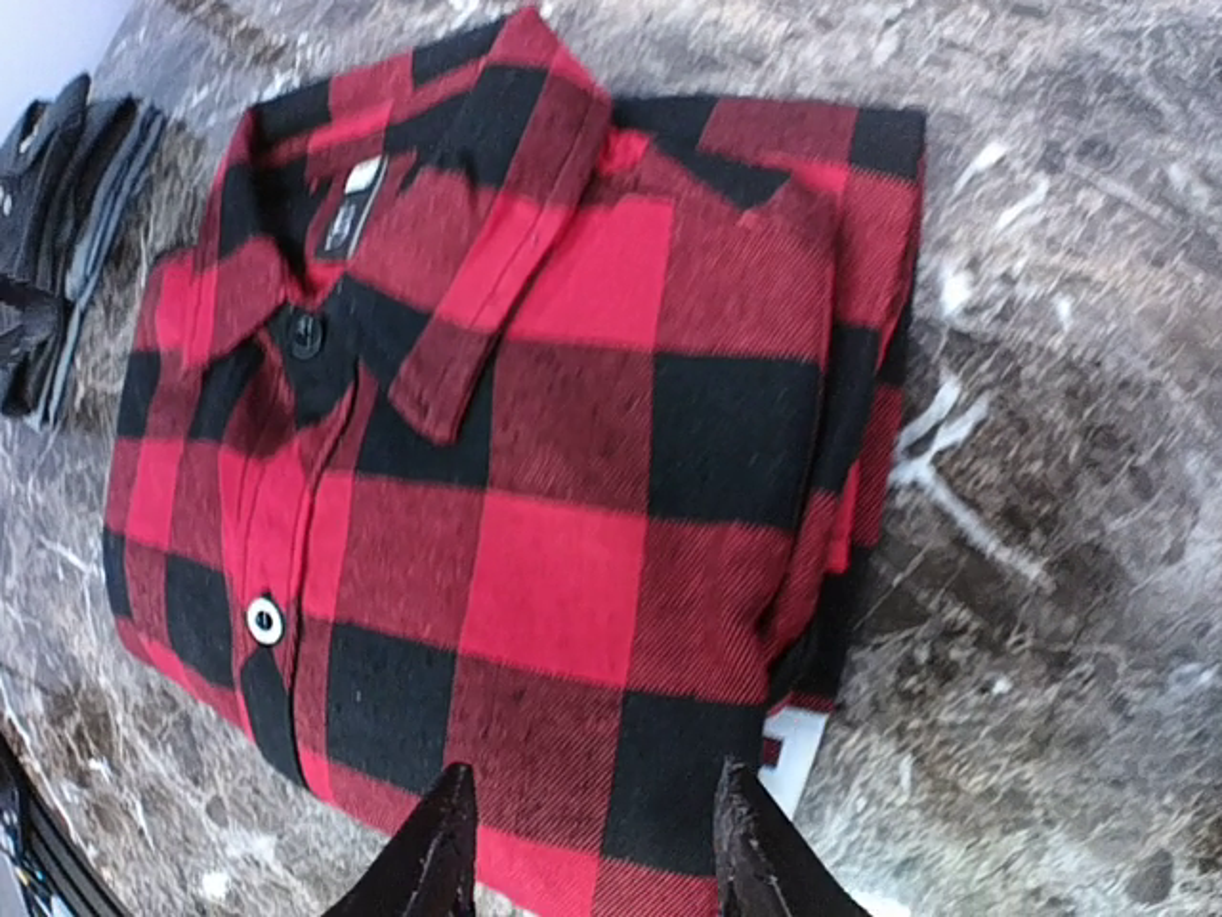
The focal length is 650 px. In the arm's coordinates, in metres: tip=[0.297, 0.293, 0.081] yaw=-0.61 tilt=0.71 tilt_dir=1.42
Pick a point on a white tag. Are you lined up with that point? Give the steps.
White tag: pixel (795, 726)
Spot straight below the gripper: (658, 738)
Offset right in the image ≈ 0.026 m
Offset up in the image ≈ -0.005 m
Image right, in the arm's axes = (cos(yaw), sin(yaw)) = (cos(-0.61), sin(-0.61)) = (0.820, -0.573)
Image up, in the arm's axes = (-sin(yaw), cos(yaw)) = (0.573, 0.820)
Move = offset right × image right + offset up × image up = 0.026 × (0.820, -0.573) + (-0.005) × (0.573, 0.820) = (0.018, -0.019) m
Goal = tip + move = (0.297, 0.293) + (0.018, -0.019) = (0.315, 0.274) m
Length of the move = √(0.018² + (-0.019)²) = 0.026 m
Lined up (within 0.02 m)? 0.026 ≥ 0.02, so no
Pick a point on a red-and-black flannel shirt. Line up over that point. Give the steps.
Red-and-black flannel shirt: pixel (510, 409)
Spot straight below the gripper: (658, 738)
Offset right in the image ≈ -0.035 m
Offset up in the image ≈ 0.072 m
Image right, in the arm's axes = (cos(yaw), sin(yaw)) = (cos(-0.61), sin(-0.61)) = (0.820, -0.573)
Image up, in the arm's axes = (-sin(yaw), cos(yaw)) = (0.573, 0.820)
Move = offset right × image right + offset up × image up = -0.035 × (0.820, -0.573) + 0.072 × (0.573, 0.820) = (0.013, 0.079) m
Goal = tip + move = (0.297, 0.293) + (0.013, 0.079) = (0.310, 0.372) m
Length of the move = √(0.013² + 0.079²) = 0.080 m
Lined up already (within 0.02 m)? 0.080 ≥ 0.02, so no
